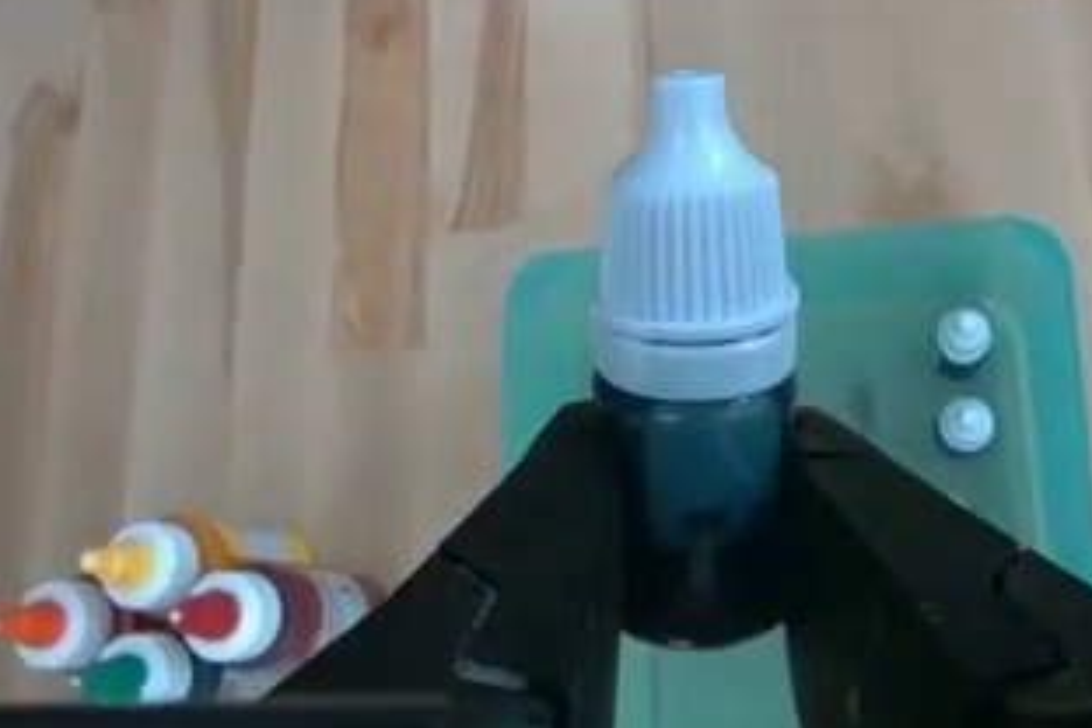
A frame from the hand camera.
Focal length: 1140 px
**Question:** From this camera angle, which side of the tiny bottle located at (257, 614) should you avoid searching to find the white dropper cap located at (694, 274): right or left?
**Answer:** Left

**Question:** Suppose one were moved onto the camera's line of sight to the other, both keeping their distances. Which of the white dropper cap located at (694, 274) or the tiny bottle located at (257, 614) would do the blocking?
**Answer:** The white dropper cap

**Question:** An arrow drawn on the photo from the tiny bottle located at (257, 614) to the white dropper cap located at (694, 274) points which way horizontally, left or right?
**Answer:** Right

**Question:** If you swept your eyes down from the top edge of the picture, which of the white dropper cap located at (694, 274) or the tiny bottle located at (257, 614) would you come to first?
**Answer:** The white dropper cap

